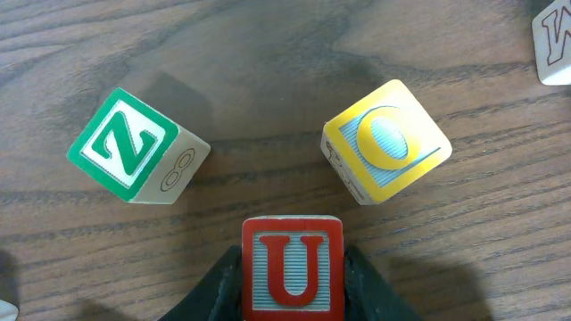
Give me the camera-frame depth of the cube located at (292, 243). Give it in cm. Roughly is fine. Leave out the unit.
8
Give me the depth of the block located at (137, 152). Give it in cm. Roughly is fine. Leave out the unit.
9
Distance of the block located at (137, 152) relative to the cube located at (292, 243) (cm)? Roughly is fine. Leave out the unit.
6
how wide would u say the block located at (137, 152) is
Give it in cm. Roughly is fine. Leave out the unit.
4
